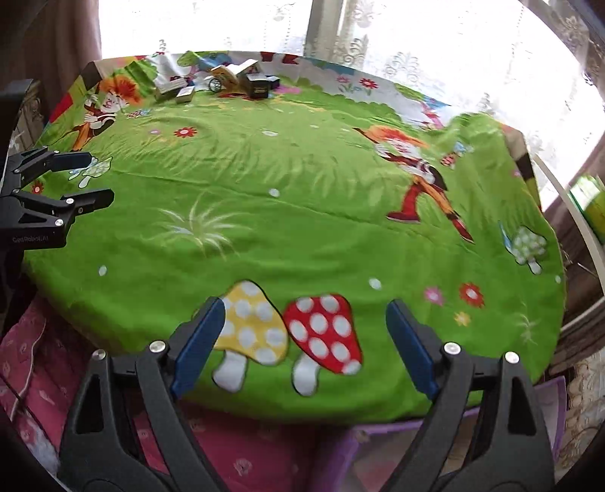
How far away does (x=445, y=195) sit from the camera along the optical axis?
0.892 feet

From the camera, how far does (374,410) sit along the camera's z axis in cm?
11.3

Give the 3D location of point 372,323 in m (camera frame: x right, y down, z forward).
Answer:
(0.047, 0.063, 0.152)

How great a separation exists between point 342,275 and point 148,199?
198mm

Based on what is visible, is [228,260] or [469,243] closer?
[228,260]

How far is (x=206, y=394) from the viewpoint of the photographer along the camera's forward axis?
0.11m

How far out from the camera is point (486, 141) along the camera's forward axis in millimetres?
288

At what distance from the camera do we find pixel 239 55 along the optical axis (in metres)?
0.46

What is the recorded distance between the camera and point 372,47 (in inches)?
16.61

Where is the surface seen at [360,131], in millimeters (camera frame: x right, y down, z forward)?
(89, -169, 348)

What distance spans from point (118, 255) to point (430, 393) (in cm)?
22.5

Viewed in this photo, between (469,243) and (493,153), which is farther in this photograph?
(493,153)

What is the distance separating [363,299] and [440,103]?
22.72 inches

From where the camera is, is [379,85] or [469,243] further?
[379,85]

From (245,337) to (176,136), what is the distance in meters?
0.29

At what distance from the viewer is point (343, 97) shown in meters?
0.45

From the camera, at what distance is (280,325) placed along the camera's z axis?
0.14 metres
